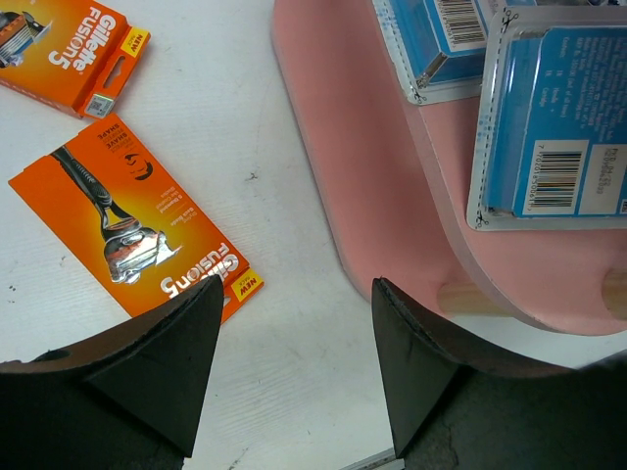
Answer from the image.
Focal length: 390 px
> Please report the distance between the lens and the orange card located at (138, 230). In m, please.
0.318 metres
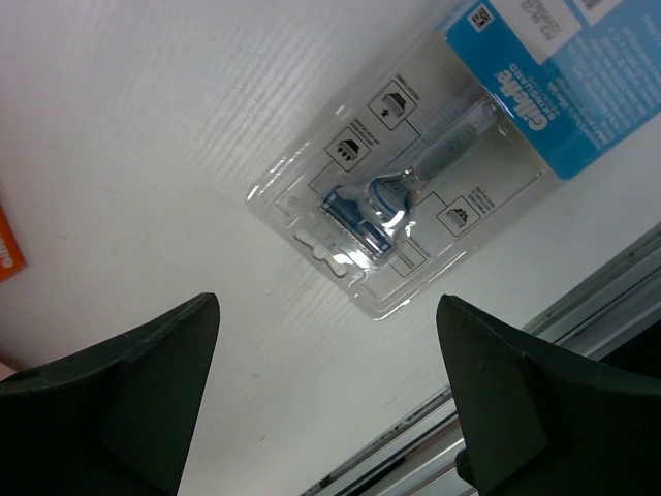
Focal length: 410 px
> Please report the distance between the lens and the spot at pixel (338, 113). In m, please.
0.187 metres
